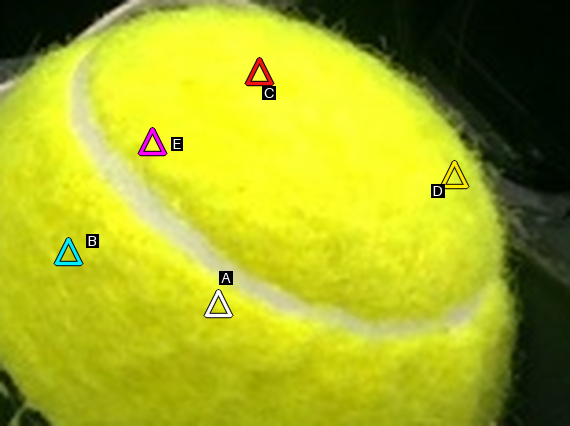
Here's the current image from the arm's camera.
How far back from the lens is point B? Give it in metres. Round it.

0.07

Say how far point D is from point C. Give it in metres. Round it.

0.02

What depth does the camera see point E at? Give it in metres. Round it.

0.07

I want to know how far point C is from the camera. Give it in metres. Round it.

0.08

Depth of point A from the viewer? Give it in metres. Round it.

0.07

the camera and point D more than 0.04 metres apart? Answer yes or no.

yes

